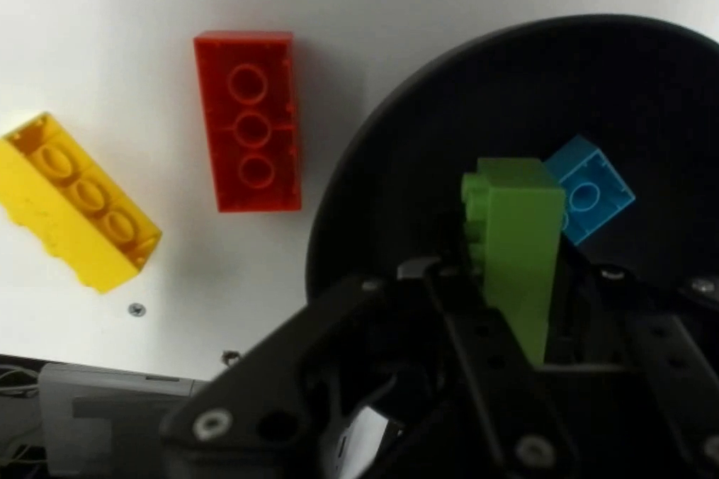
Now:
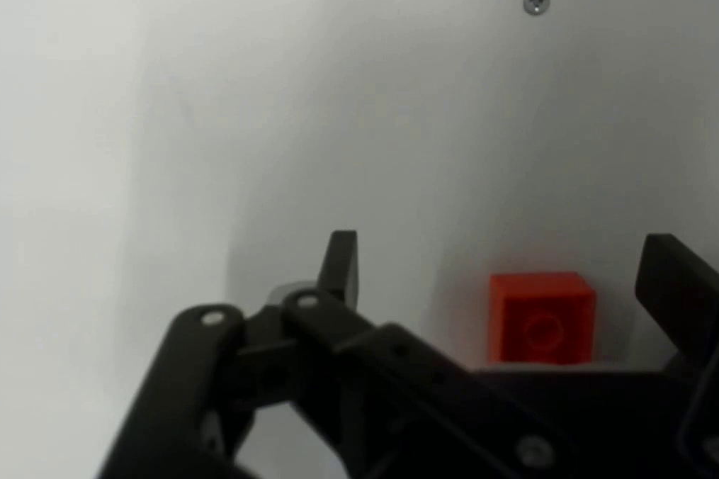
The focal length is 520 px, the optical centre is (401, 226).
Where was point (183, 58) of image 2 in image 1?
out of view
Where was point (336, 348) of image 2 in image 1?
on the gripper
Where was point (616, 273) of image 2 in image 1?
[338, 44]
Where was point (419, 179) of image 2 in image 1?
out of view
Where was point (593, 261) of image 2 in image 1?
[313, 29]
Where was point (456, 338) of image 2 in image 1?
[187, 108]
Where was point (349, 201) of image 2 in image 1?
out of view
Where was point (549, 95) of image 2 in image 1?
out of view
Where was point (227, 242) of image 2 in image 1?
out of view
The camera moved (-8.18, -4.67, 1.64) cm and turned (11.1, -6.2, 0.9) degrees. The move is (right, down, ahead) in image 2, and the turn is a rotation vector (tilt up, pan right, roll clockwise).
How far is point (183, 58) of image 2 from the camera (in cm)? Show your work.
In image 1: out of view, so can't triangulate
Estimated depth ≈ 16.7 cm
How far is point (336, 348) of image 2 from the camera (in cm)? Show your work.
In image 1: it moves with the camera, so can't triangulate
Estimated depth ≈ 9.4 cm
